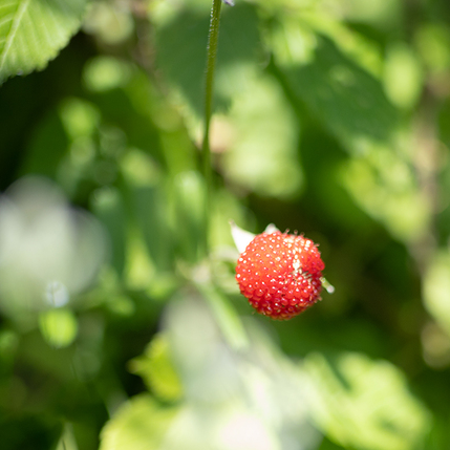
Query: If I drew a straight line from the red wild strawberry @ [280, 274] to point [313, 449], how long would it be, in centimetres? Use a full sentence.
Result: Measured in 3D, the distance from the red wild strawberry @ [280, 274] to point [313, 449] is 5.6 centimetres.
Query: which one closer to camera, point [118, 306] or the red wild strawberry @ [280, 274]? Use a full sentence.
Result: Comparing point [118, 306] and the red wild strawberry @ [280, 274], the smaller distance from the camera belongs to the red wild strawberry @ [280, 274].
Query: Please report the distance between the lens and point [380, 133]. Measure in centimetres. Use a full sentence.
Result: Along the camera's viewing axis, point [380, 133] is 17.1 centimetres out.
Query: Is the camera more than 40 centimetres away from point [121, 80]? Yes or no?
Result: no
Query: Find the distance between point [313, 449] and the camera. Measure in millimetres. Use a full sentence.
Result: Point [313, 449] appears at a camera distance of 168 millimetres.
